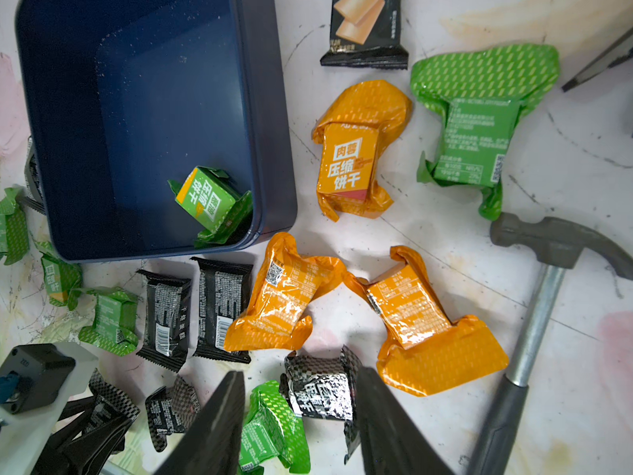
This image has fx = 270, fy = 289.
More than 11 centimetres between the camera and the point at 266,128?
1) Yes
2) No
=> 1) Yes
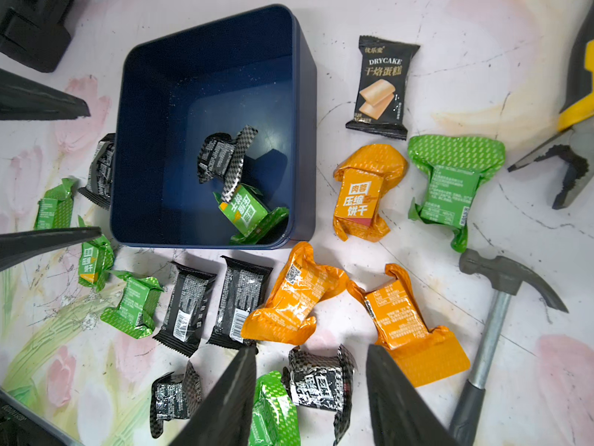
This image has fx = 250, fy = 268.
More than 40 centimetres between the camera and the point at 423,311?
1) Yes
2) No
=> 2) No
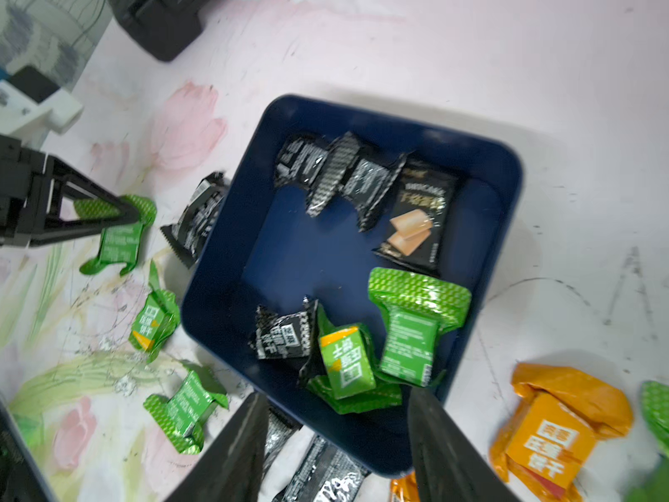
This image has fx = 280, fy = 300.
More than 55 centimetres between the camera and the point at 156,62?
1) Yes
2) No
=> 2) No
